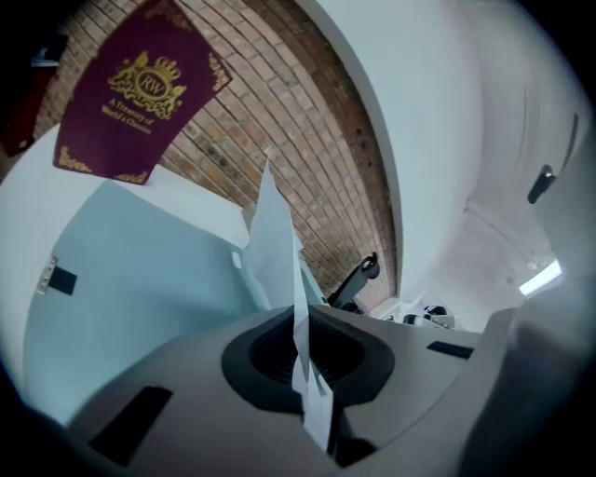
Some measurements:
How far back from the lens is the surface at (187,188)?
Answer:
It's about 25.8 centimeters away.
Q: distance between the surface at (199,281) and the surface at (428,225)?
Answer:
164.6 centimeters
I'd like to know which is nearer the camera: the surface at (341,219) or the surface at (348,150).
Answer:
Should be the surface at (348,150).
